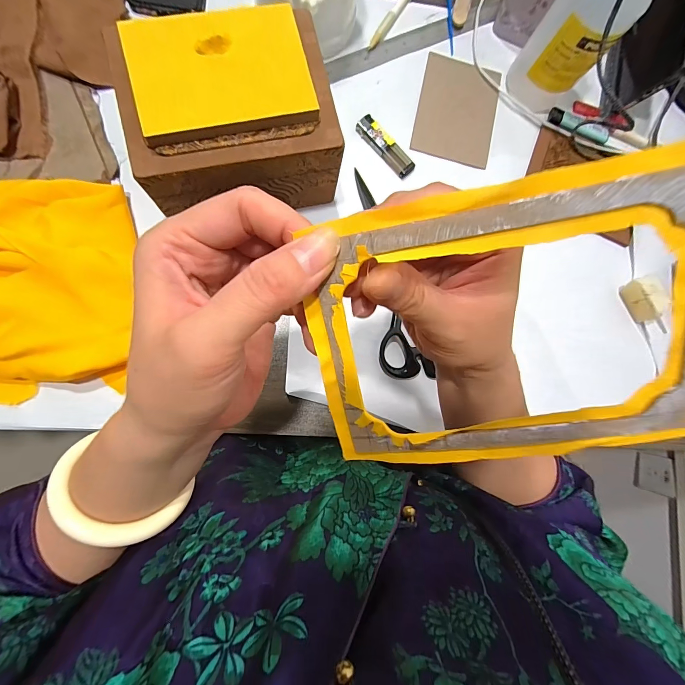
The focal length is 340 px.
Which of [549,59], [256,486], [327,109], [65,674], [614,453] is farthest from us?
[614,453]

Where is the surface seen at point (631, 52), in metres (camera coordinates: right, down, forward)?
(0.439, -0.441, 0.518)

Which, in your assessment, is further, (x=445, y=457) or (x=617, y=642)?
(x=617, y=642)

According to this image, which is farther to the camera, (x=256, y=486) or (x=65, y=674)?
(x=256, y=486)

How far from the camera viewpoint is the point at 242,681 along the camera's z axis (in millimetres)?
150

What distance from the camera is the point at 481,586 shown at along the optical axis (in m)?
0.198

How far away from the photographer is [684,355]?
0.403 ft

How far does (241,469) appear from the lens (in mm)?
280

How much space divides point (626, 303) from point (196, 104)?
0.511 metres

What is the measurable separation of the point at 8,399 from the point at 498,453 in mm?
432

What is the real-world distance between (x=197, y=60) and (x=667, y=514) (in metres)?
1.246

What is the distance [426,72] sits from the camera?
0.427 m

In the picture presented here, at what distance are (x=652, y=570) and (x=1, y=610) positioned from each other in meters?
1.258

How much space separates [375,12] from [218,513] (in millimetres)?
577

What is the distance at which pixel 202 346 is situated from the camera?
116 millimetres

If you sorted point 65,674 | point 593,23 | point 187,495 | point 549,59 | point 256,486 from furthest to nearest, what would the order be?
point 549,59, point 593,23, point 256,486, point 187,495, point 65,674

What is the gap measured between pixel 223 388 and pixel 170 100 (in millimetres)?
268

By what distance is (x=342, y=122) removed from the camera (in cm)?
40.4

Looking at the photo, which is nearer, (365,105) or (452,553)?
(452,553)

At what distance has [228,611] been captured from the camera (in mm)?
174

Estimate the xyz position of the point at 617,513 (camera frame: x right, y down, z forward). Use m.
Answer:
(0.764, 0.477, 0.947)

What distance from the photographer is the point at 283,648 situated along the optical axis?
160 millimetres

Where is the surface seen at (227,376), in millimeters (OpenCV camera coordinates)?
(-43, 13, 128)
